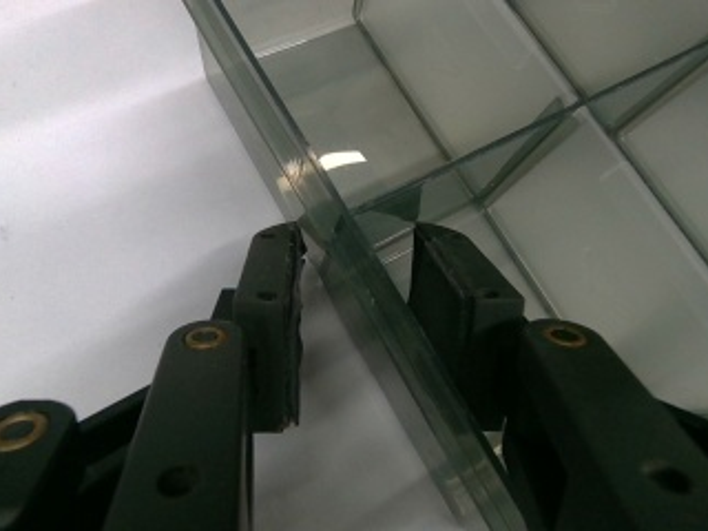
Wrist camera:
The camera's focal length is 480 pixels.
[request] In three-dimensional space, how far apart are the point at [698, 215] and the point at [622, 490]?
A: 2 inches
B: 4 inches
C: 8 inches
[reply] B
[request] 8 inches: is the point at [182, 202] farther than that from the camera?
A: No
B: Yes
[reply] A
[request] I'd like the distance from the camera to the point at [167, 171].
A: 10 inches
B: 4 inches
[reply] B
